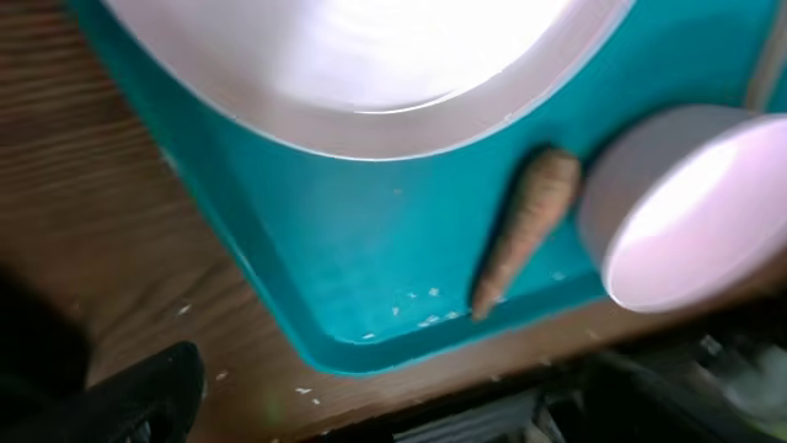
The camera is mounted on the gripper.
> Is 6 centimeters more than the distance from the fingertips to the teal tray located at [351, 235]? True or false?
False.
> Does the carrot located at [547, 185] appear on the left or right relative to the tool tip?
Right.
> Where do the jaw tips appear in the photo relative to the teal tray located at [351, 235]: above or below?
Below.
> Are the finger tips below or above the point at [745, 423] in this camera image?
Above.
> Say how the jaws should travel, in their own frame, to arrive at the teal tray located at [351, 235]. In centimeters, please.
2.3 centimeters left / 2.7 centimeters down / 11.6 centimeters forward.
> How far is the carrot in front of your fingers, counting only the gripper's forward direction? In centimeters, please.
10.9 centimeters.
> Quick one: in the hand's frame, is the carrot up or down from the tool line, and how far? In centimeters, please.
0.4 centimeters up.
